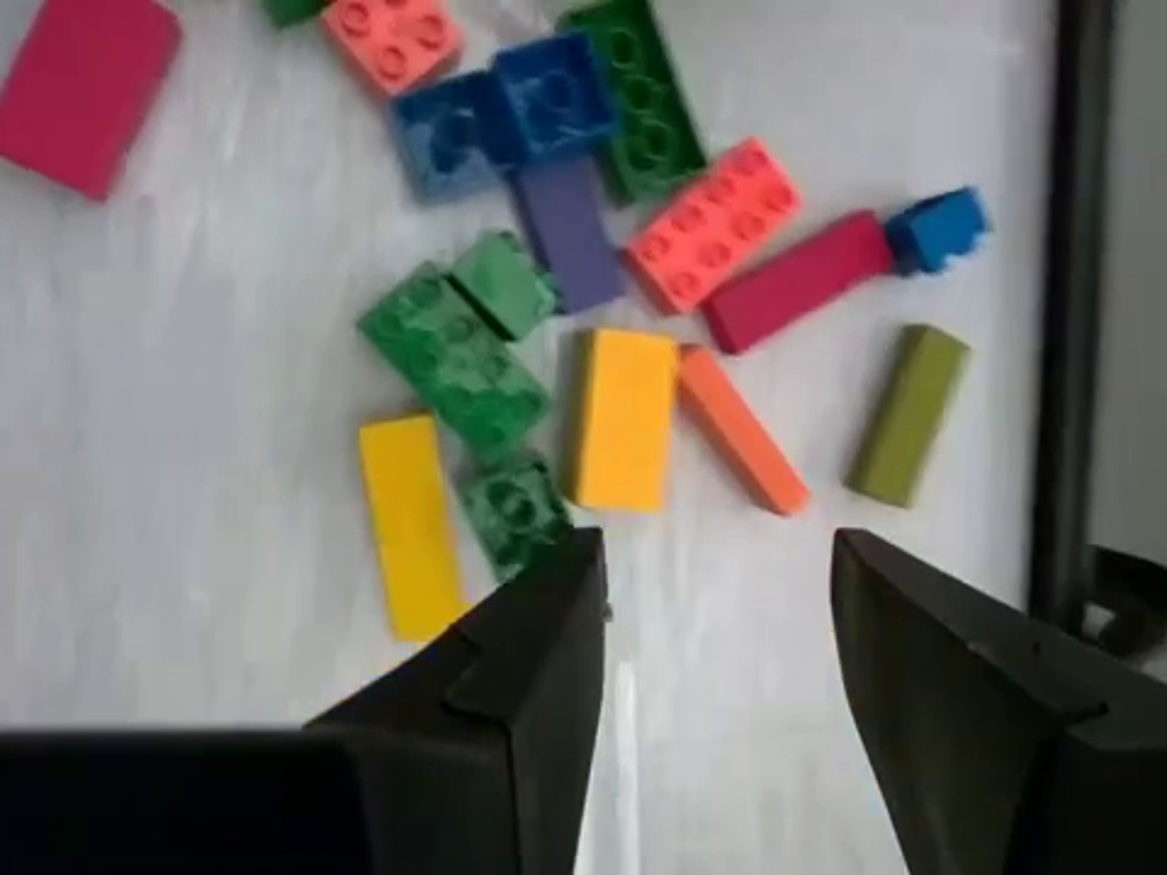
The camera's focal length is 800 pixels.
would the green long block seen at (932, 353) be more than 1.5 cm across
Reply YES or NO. YES
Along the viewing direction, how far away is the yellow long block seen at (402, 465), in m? 0.260 m or so.
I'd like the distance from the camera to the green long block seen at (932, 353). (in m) It's roughly 0.317 m from the lens.
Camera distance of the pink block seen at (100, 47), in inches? 9.0 in from the camera.
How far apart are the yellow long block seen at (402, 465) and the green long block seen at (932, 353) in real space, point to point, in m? About 0.209 m.
